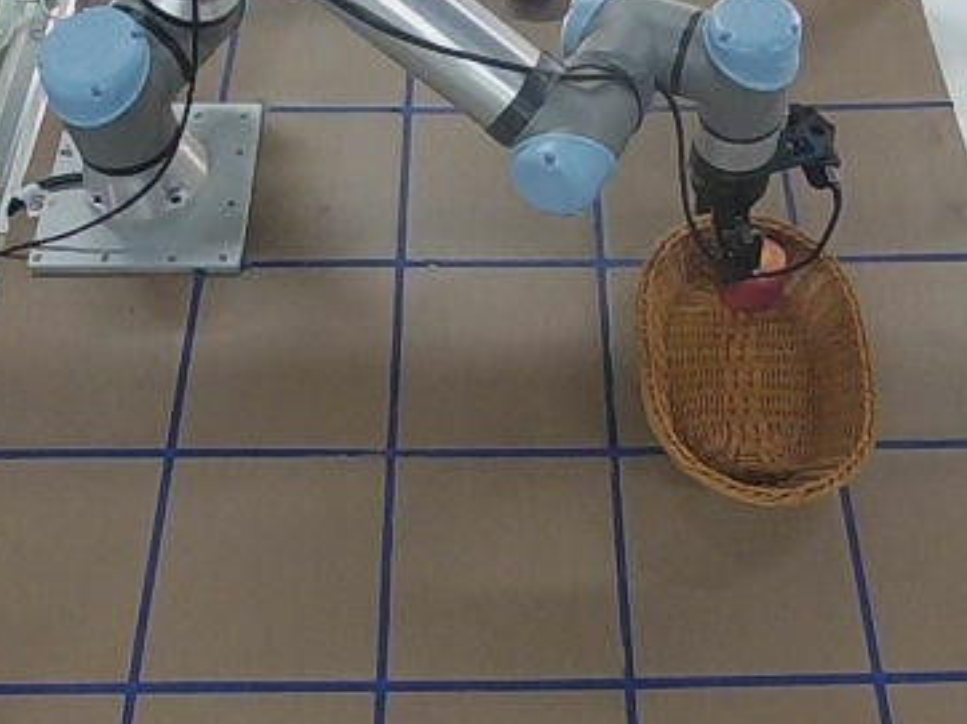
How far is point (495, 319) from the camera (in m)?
1.14
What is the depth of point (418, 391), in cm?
109.6
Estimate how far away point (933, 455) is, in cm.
105.4
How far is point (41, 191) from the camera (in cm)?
121.9
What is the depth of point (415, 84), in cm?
131.8
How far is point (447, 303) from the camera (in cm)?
115.3
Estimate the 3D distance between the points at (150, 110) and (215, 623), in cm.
54.7
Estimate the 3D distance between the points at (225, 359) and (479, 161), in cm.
40.1
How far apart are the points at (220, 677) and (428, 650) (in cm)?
20.2
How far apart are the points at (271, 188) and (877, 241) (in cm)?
74.7
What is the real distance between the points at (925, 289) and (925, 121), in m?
0.26
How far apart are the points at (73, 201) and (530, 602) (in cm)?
72.9
